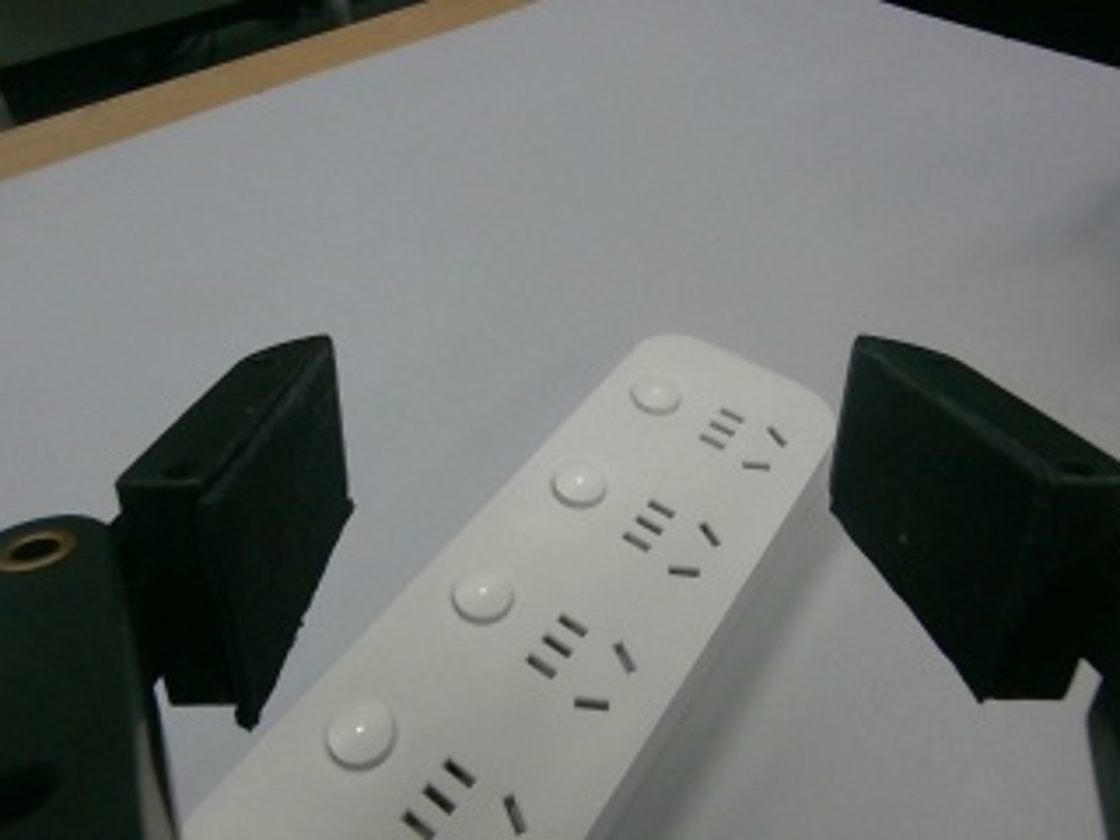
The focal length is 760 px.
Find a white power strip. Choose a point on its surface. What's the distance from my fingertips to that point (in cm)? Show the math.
Where the fingertips would meet: at (572, 387), depth ≈ 10.8 cm
White power strip: at (481, 726), depth ≈ 16.6 cm
Forward = object depth − fingertip depth = 16.6 − 10.8 = 5.8 cm
Right of the fingertips ≈ -1.7 cm
Down from the fingertips ≈ 7.2 cm
Total distance = √(forward² + right² + down²) = √(5.8² + (-1.7)² + 7.2²) = 9.4 cm
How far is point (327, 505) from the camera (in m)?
0.103
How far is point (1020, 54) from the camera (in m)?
0.484
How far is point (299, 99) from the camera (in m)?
0.445
